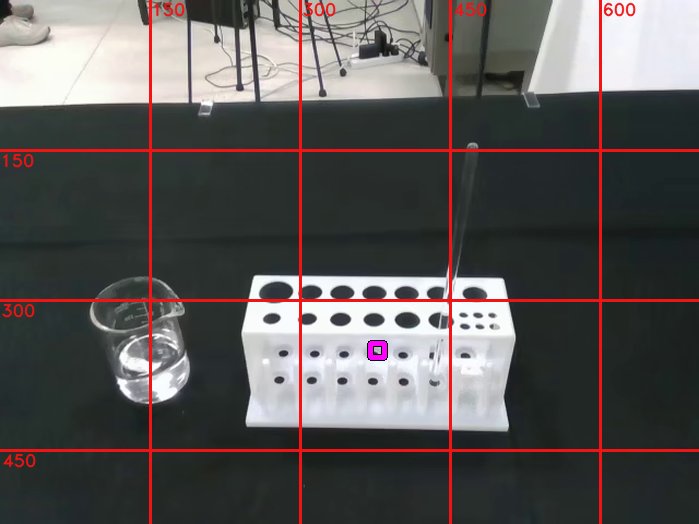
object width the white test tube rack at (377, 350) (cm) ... 13.3
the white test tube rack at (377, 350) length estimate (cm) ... 22.8
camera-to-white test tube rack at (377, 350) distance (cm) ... 56.2
